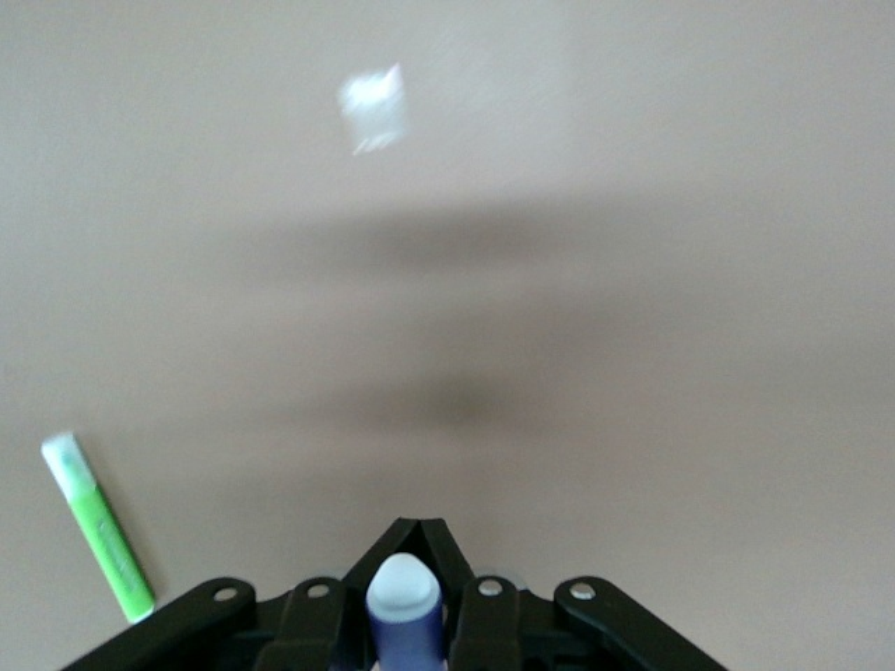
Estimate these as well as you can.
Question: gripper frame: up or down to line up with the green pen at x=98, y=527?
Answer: Down.

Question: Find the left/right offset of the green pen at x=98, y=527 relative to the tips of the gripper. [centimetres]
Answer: Left: 19.9 centimetres.

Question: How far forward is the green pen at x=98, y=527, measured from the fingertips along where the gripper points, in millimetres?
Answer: Roughly 148 millimetres.

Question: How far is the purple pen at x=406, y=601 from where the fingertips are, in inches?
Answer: Roughly 2.0 inches.

